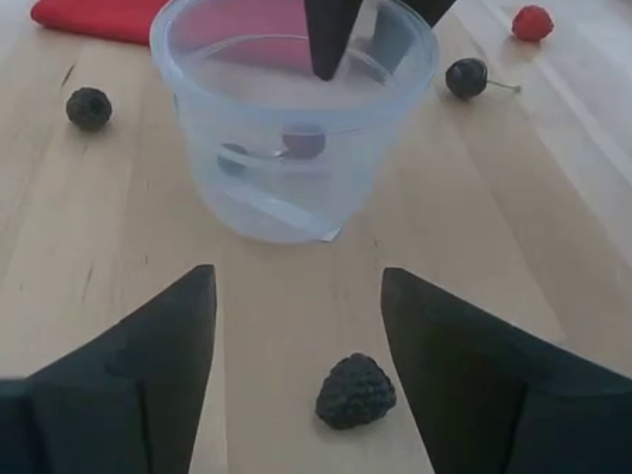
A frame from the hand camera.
1. The blackberry near [356, 398] and the red cherry near [532, 24]: which is further from the camera?
red cherry
2. What width must the gripper clear to close on the blackberry near [356, 398] in centimetres? No need to be exact.
3
3. Estimate the real-world distance between the red cherry near [532, 24] and the blackberry near [356, 398]. (Unit: centimetres) No need to be exact.
32
